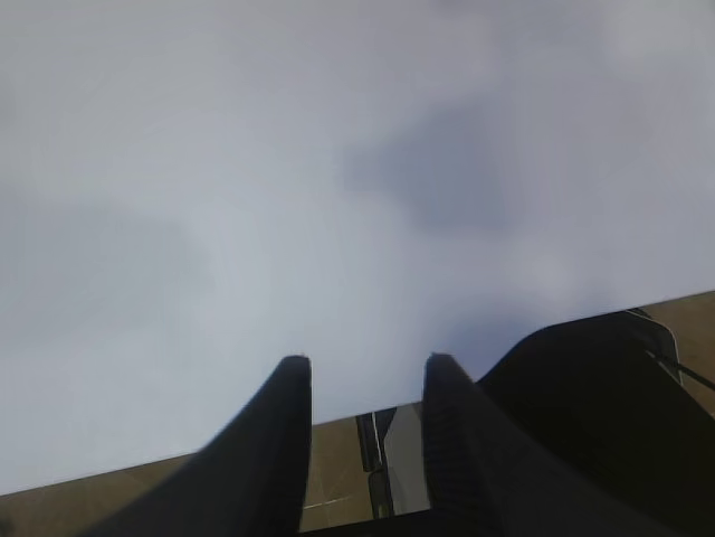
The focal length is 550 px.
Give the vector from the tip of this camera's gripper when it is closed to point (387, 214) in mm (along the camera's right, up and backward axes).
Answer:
(13, 51, -173)

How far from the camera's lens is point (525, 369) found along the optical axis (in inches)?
11.80

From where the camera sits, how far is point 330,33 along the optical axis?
28.9 cm

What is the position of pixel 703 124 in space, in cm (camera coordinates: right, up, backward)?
(18.6, 6.8, -29.9)

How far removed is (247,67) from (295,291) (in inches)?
4.70

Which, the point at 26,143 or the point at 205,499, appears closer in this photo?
the point at 205,499

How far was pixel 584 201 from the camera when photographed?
297 millimetres

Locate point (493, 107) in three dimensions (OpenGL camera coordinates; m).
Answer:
(0.072, 0.076, -0.294)

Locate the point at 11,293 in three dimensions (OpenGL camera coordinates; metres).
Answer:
(-0.176, -0.022, -0.282)

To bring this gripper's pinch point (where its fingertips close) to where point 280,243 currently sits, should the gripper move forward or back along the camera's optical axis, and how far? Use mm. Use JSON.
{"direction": "forward", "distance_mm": 171}

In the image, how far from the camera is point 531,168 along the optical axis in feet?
0.97

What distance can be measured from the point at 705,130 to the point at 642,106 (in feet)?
0.12

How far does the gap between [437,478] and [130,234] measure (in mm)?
231

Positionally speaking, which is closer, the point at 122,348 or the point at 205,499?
the point at 205,499

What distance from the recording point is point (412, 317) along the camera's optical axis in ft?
0.97

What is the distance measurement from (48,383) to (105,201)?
98 mm

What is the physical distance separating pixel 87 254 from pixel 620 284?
281 millimetres

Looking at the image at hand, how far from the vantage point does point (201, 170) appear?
0.944 ft

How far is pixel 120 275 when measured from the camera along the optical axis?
0.939ft

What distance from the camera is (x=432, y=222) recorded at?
295 millimetres

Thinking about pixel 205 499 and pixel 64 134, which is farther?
pixel 64 134

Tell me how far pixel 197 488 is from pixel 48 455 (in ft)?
0.88

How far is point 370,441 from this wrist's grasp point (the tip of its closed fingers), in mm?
595

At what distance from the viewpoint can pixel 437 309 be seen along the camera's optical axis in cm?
29.6

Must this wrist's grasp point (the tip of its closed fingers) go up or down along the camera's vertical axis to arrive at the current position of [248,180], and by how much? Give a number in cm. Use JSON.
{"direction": "up", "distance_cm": 6.8}
